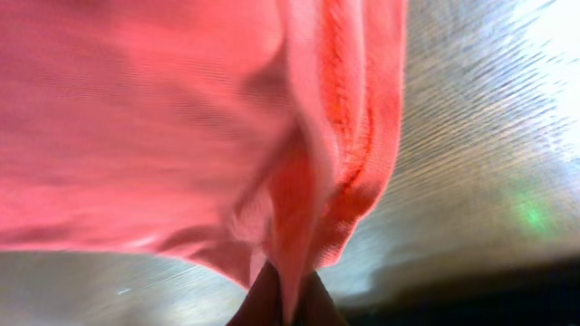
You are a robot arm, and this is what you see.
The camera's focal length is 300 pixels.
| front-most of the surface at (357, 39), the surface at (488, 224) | surface at (357, 39) |
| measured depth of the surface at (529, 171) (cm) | 9.8 |
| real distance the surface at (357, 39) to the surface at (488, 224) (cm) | 9.3 |
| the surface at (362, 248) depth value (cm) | 14.0 |
